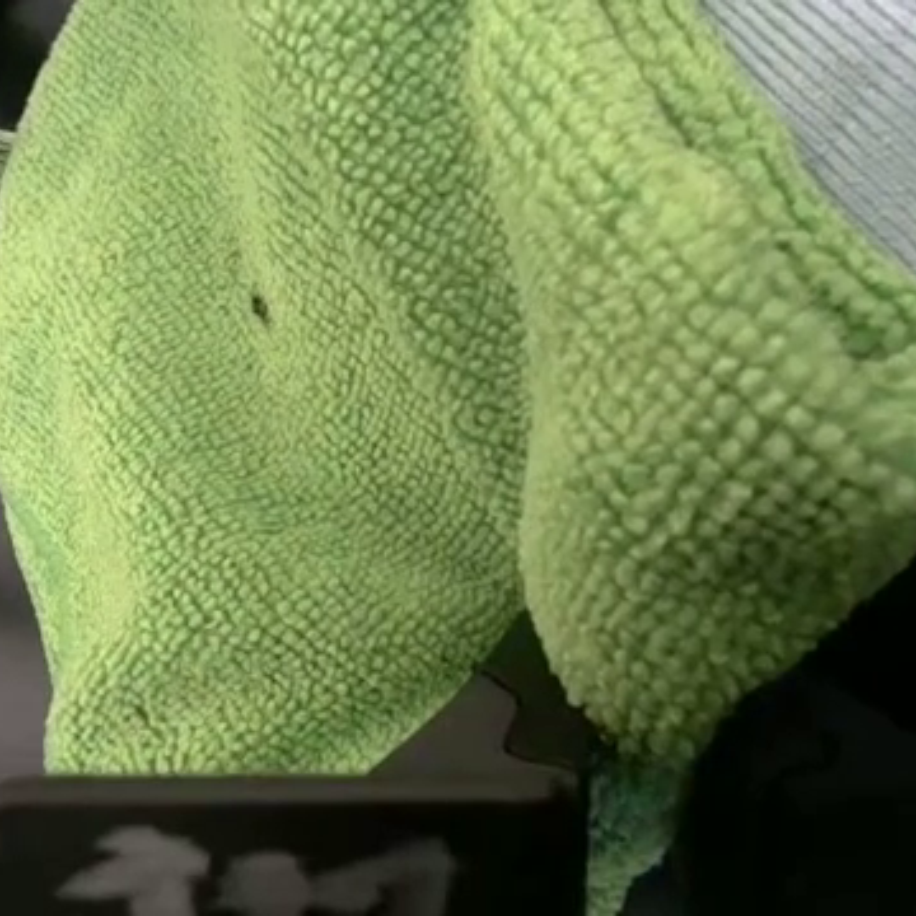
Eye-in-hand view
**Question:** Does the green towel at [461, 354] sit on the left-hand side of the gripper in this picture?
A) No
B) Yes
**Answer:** B) Yes

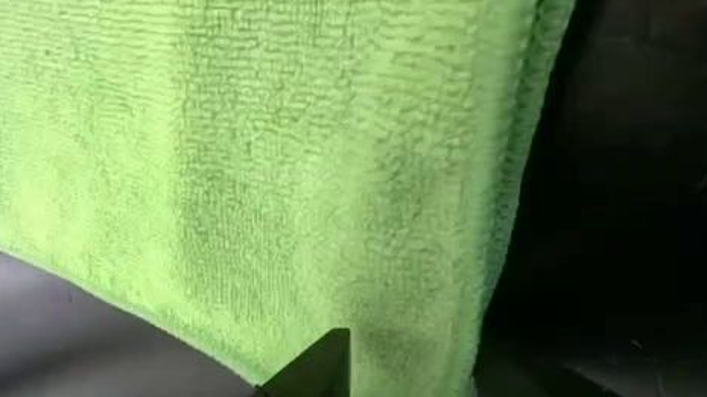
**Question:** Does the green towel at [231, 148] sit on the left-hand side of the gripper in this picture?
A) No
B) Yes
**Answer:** B) Yes

